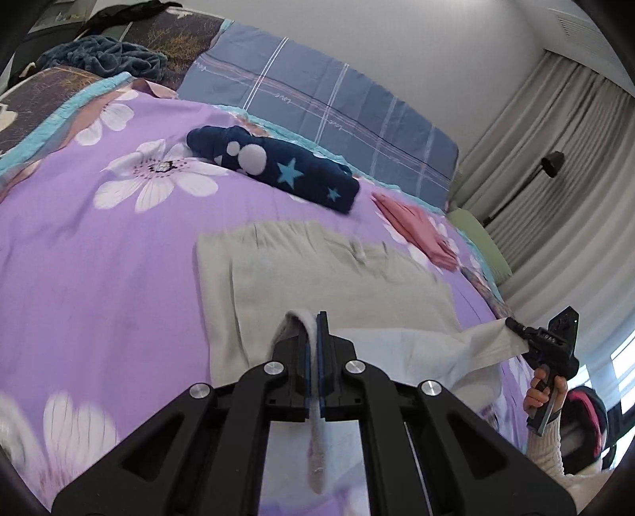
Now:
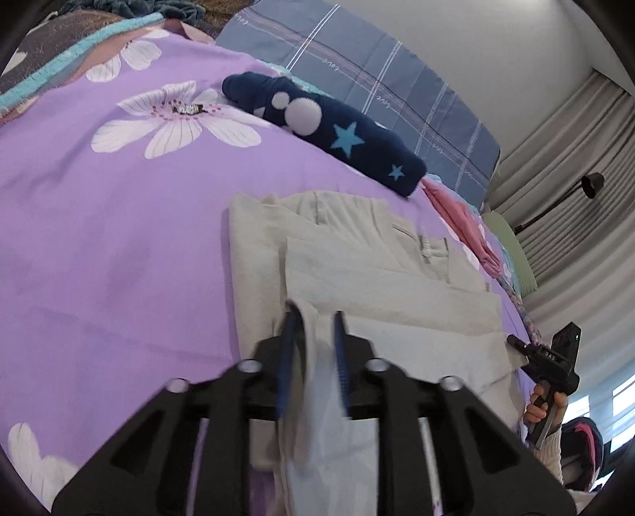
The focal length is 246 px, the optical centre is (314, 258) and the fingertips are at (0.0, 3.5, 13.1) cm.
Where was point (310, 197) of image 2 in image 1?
[251, 228]
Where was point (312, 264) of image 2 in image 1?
[257, 281]
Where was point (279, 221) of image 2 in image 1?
[228, 249]
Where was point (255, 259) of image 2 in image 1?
[216, 282]
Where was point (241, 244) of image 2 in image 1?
[206, 271]
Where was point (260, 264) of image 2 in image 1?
[220, 286]
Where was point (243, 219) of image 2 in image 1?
[206, 252]
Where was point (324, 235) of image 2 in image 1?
[264, 256]
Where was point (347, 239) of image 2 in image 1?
[283, 256]
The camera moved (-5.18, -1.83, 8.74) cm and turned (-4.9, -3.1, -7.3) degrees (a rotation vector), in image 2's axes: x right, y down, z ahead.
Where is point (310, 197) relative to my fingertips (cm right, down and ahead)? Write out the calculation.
Same point in image 1: (251, 228)
Lens distortion: small
With the camera's turn undone = (251, 228) rotated by (4.9, 3.1, 7.3) degrees = (270, 200)
Disparity in x = 270 - 310 = -40 px
Pixels from centre = 270 - 314 = -44 px
Depth = (focal length · move right - pixels from centre · move ahead) / disparity = (246 · (-5.18) - (-44) · 8.74) / (-40) = (-1274.28 - (-384.56)) / (-40) = -889.72 / (-40) = 22.2 cm
Right of the camera = (x - centre x) · depth / focal length = (310 - 314) · 22.2 / 246 = -0.4 cm
Down from the camera = (y - centre y) · depth / focal length = (197 - 258) · 22.2 / 246 = -5.5 cm
Offset = (right, down, depth) - fingertips = (-0.4, -5.5, 22.2) - (0.0, 3.5, 13.1) = (-0.4, -9.0, 9.1) cm
Between the fingers? no
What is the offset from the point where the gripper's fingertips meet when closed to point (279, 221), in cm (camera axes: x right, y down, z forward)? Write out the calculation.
Same point in image 1: (228, 249)
Lens distortion: too large to triangulate
Estimated depth ≈ 17.8 cm
Right of the camera = (x - centre x) · depth / focal length = (279 - 314) · 17.8 / 246 = -2.5 cm
Down from the camera = (y - centre y) · depth / focal length = (221 - 258) · 17.8 / 246 = -2.7 cm
Offset = (right, down, depth) - fingertips = (-2.5, -2.7, 17.8) - (0.0, 3.5, 13.1) = (-2.5, -6.2, 4.7) cm
Between the fingers? no
